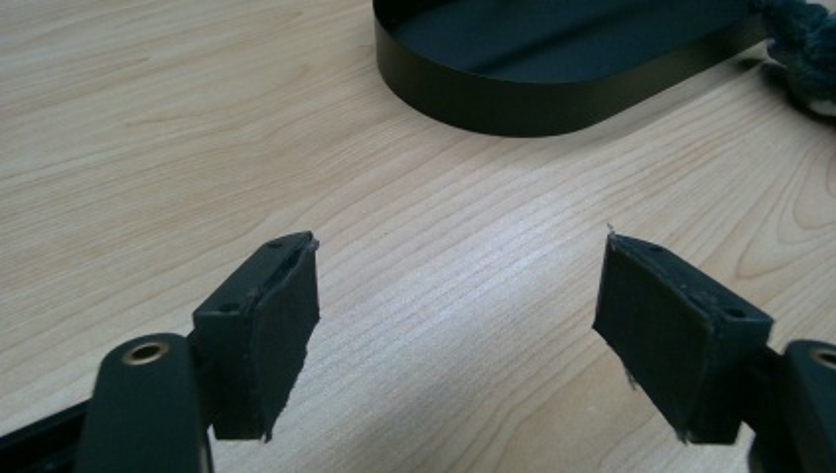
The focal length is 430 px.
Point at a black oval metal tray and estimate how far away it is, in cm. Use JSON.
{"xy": [521, 67], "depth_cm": 24.3}
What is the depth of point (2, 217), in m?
0.176
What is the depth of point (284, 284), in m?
0.080
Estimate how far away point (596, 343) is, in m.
0.147
